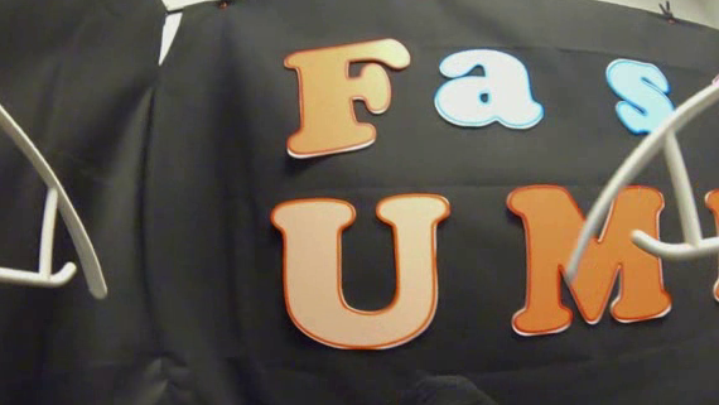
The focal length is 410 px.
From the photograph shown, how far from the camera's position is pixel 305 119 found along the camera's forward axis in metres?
0.809

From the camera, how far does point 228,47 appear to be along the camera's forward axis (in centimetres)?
91.7

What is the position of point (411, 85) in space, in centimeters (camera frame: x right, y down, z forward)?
(10.6, -28.6, 82.4)

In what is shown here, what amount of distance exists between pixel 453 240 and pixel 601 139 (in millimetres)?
416

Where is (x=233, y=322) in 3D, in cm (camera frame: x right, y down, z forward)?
(-25.7, 26.5, 74.7)

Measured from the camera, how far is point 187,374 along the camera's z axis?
0.692m

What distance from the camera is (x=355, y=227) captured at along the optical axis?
0.730m

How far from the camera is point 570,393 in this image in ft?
1.898

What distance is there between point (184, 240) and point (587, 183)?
2.699ft

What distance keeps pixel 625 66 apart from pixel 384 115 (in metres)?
0.627

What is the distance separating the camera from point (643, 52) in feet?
2.647

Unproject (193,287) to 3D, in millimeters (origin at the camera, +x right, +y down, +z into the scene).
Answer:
(-340, 187, 753)

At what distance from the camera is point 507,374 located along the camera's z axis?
0.613 metres

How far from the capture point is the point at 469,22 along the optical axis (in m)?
0.882

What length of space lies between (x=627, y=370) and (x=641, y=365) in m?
0.035

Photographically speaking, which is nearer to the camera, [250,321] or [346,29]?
[250,321]

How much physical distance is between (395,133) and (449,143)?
0.109m

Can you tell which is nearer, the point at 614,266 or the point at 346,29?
the point at 614,266

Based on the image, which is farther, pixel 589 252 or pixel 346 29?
pixel 346 29

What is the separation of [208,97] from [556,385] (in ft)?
3.293

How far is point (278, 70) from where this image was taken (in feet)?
2.818
